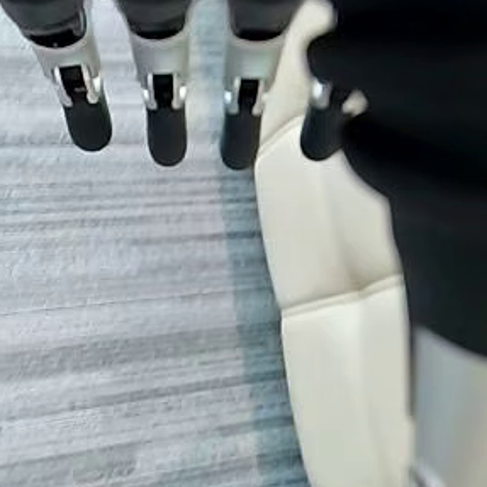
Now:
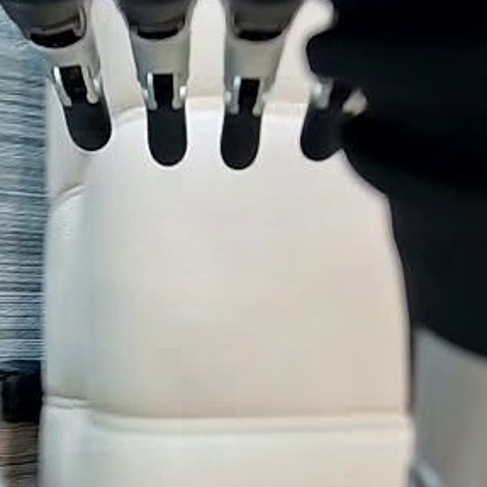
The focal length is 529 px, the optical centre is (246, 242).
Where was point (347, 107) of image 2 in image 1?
on the gripper
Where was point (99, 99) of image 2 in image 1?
on the gripper
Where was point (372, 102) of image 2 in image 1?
on the gripper
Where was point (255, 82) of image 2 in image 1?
on the gripper
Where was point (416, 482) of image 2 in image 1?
on the gripper
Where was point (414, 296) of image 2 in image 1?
on the gripper
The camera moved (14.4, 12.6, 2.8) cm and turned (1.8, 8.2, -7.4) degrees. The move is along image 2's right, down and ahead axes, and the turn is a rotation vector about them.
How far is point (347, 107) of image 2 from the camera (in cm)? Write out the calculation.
In image 1: it moves with the camera, so can't triangulate
Depth by eye ≈ 10.0 cm
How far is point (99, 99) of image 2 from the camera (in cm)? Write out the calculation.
In image 1: it moves with the camera, so can't triangulate
Depth by eye ≈ 16.7 cm
